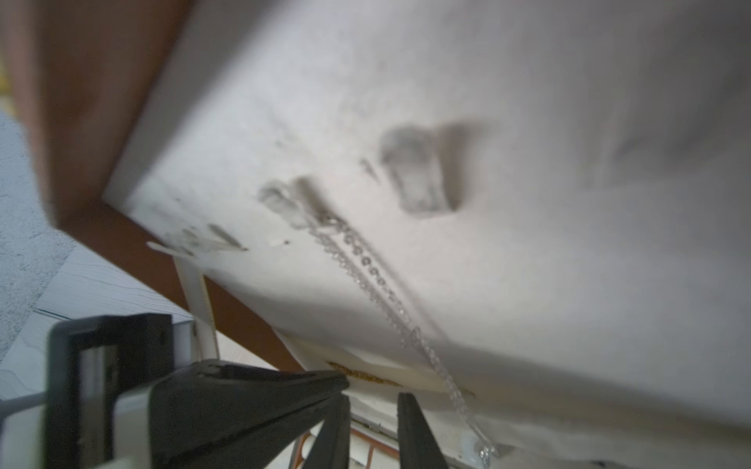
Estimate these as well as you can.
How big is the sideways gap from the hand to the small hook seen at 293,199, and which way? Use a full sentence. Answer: Centering the tool tip on the small hook seen at 293,199 calls for a sideways translation of 17 millimeters left.
